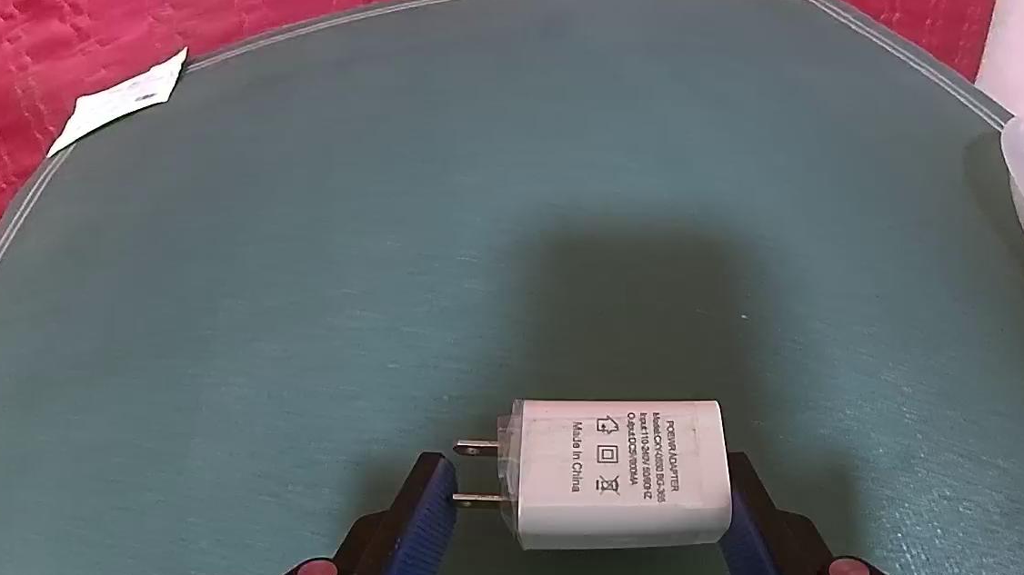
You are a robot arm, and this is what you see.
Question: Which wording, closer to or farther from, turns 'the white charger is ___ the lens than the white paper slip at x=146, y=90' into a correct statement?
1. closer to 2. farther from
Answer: 1.

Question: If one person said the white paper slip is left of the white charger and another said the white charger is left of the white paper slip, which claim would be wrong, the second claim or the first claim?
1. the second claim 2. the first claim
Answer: 1.

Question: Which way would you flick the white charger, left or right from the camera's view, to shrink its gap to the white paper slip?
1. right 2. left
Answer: 2.

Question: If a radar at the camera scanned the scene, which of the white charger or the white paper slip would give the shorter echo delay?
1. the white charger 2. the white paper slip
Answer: 1.

